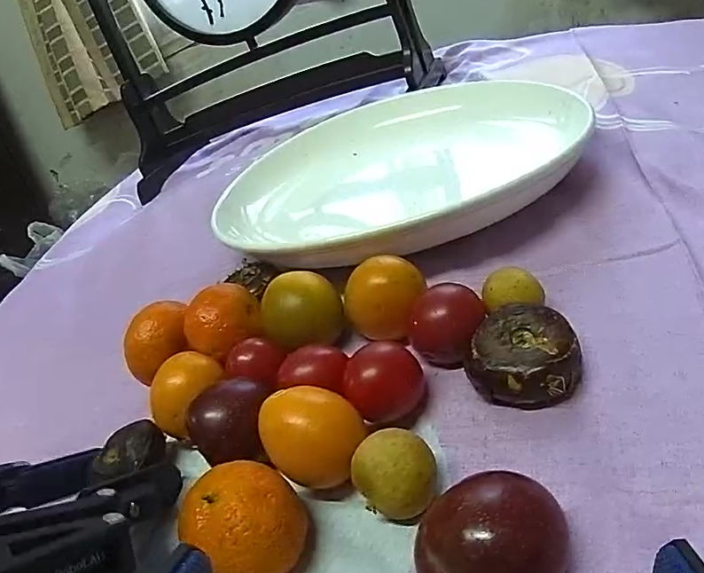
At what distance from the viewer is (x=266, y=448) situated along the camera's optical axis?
18.4 cm

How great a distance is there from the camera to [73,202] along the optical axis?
5.157 ft

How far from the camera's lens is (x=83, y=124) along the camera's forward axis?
144.3cm

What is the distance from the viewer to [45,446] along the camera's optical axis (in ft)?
0.940

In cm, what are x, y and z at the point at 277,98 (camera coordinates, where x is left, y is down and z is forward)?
(9.0, -21.7, 60.2)

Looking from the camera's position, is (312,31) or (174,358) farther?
(312,31)

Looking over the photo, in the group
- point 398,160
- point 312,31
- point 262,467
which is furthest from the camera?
point 312,31

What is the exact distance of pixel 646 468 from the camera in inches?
5.62

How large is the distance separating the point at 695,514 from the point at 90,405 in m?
0.313

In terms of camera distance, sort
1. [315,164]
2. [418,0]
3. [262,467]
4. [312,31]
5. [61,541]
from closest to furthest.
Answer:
1. [61,541]
2. [262,467]
3. [315,164]
4. [312,31]
5. [418,0]

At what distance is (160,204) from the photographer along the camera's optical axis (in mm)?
554

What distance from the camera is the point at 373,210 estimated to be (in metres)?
0.343

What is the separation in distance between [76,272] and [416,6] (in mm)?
901

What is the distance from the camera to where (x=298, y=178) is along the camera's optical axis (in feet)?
1.414

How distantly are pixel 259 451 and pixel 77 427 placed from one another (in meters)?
0.161

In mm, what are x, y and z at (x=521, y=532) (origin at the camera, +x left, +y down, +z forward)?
(-38, 56, 111)

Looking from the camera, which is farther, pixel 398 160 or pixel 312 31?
pixel 312 31

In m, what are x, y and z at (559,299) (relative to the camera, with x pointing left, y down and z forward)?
(-0.088, 0.004, 0.224)

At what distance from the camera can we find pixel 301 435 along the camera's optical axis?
0.575 feet

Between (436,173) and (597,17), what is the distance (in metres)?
0.895

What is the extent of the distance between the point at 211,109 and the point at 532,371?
1.883 feet

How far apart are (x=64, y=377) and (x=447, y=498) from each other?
314 mm

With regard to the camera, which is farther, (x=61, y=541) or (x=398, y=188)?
(x=398, y=188)
